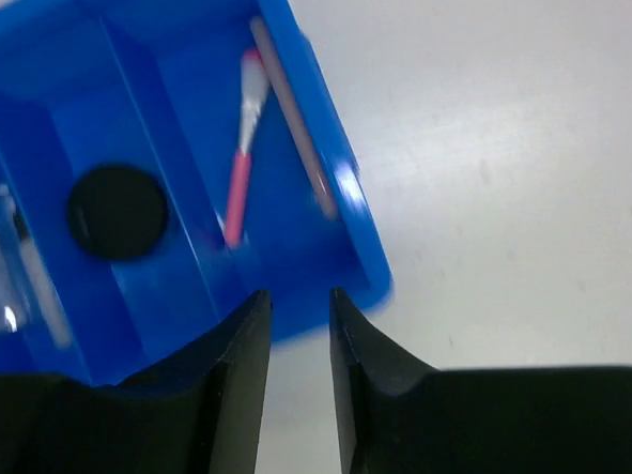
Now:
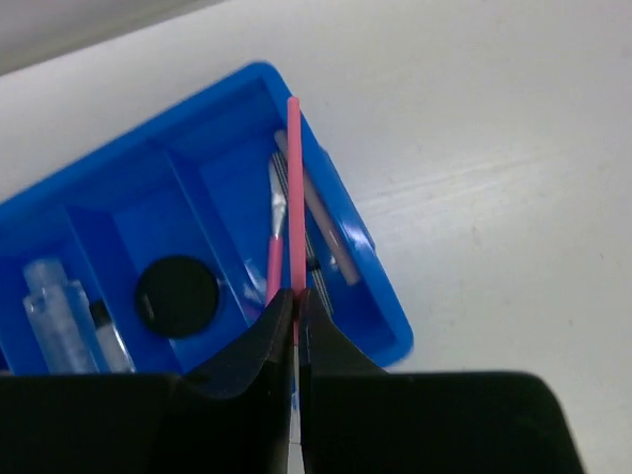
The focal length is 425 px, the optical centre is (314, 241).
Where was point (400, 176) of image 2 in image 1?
[401, 91]
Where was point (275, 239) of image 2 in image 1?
[241, 154]
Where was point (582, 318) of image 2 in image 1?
[592, 282]
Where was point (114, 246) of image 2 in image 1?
[46, 146]
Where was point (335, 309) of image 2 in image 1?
[306, 245]
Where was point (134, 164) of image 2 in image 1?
[61, 37]
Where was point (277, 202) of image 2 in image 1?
[248, 108]
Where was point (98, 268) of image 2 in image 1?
[17, 169]
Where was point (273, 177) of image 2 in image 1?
[245, 75]
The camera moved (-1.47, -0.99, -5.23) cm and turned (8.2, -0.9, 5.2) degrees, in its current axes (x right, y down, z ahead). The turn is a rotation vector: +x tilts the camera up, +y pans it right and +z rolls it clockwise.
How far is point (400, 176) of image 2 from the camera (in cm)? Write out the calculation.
Match in image 1: (401, 91)
Lens distortion: small
With the camera's turn undone = (401, 91) rotated by (-8.2, 0.9, -5.2) degrees = (394, 149)
Parallax in y = 149 - 176 = -27 px
Pixels from centre = 149 - 241 = -92 px
Depth = (focal length * move down - pixels from centre * move ahead) / parallax = (425 * (-0.99) - (-92) * (-5.23)) / (-27) = (-420.75 - 481.16) / (-27) = -901.91 / (-27) = 33.4 cm
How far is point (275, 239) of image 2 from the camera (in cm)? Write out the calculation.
Match in image 1: (241, 154)
Lens distortion: small
With the camera's turn undone = (241, 154) rotated by (-8.2, 0.9, -5.2) degrees = (244, 223)
Parallax in x = 244 - 275 = -31 px
Pixels from centre = 244 - 314 = -70 px
Depth = (focal length * move right - pixels from centre * move ahead) / parallax = (425 * (-1.47) - (-70) * (-5.23)) / (-31) = (-624.75 - 366.1) / (-31) = -990.85 / (-31) = 32.0 cm
